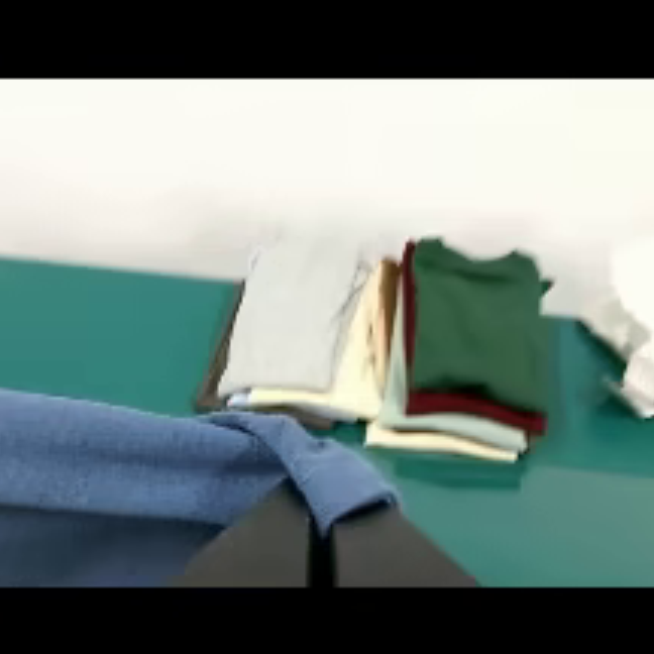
The surface at [319, 207] is how far from the camera? Measure in cm. Answer in JSON.
=> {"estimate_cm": 104.6}
Find the depth of the surface at [543, 134]. Measure in cm. Answer in JSON.
=> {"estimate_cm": 95.8}
Checking: how far is the surface at [389, 110] from my camera right now? Measure in cm. Answer in JSON.
=> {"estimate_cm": 94.6}
What distance is there between the surface at [437, 204] and the surface at [543, 134]? Measure in cm. Answer in JSON.
=> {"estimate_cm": 16.5}
Is distance camera to the surface at [437, 204] smaller than 200 centimeters? Answer in JSON.
=> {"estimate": true}
Tell me the distance between the camera and the surface at [373, 119]. Measure in cm. Answer in JSON.
=> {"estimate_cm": 95.6}
How far does the camera sit from the surface at [389, 186]? Measure in cm. Answer in JSON.
=> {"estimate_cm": 101.9}
How much is the distance from the surface at [373, 119] to the surface at [389, 186]? Measure in cm. Answer in JSON.
=> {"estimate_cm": 10.2}
